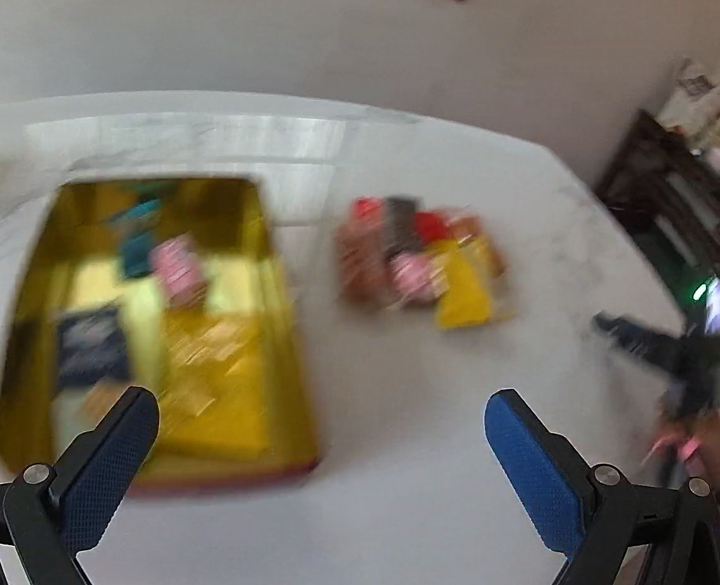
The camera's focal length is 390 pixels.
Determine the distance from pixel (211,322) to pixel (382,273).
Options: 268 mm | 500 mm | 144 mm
144 mm

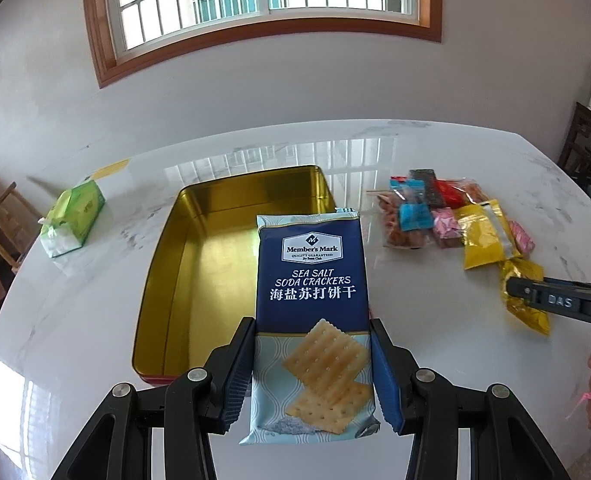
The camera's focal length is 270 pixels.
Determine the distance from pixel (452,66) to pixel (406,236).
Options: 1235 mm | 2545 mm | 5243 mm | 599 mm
1235 mm

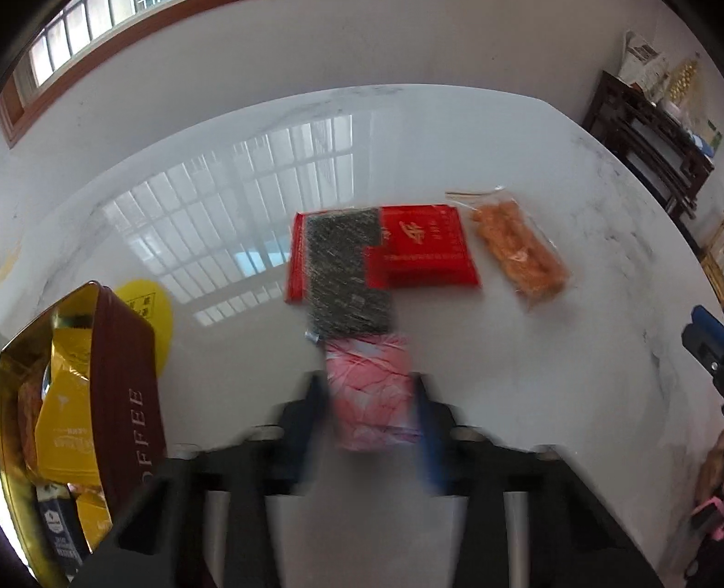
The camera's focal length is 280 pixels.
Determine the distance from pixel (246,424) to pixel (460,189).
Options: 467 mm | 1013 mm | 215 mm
215 mm

